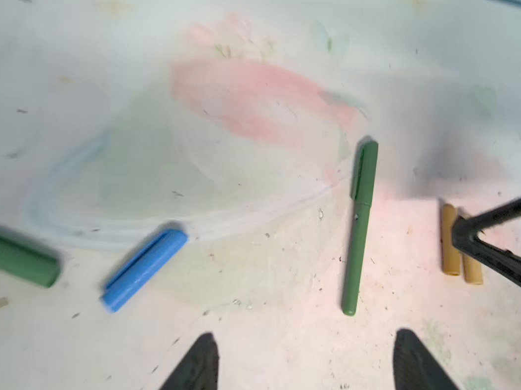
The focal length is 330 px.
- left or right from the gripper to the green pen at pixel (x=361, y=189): Right.
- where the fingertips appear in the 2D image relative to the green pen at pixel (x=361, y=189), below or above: Below.
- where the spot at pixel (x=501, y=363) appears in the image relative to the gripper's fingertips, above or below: Below.
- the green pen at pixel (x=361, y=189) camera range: 0.285m.
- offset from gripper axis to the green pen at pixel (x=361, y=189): Right 0.052m, then down 0.066m.
